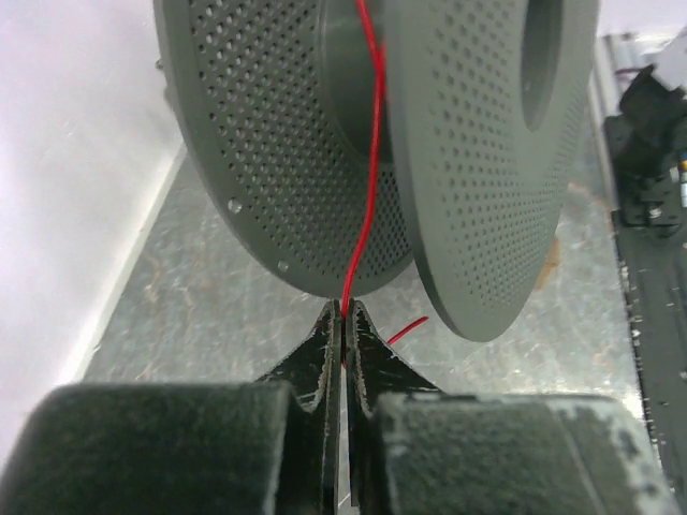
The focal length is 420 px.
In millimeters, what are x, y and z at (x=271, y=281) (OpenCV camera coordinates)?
(-115, 34, 611)

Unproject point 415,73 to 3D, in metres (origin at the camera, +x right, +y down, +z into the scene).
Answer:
(0.011, -0.032, 0.072)

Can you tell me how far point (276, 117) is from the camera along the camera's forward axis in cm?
12.7

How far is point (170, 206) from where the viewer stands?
2.399 ft

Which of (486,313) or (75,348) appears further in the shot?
(75,348)

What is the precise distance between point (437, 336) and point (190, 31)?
47.0cm

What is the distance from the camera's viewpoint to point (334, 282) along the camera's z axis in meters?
0.162

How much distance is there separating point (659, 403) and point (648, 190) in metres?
0.279

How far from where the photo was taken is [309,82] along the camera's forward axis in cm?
13.2

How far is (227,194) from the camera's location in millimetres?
120

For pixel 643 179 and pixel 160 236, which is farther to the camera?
pixel 160 236

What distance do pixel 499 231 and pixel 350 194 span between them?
2.35 inches

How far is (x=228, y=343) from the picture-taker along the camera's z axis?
22.53 inches

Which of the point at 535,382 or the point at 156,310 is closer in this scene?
the point at 535,382

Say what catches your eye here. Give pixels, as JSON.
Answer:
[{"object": "thin red cable", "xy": [373, 182]}]

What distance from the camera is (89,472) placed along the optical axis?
0.030 m

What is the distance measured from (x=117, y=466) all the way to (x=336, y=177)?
0.423 ft

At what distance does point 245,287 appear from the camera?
614 mm
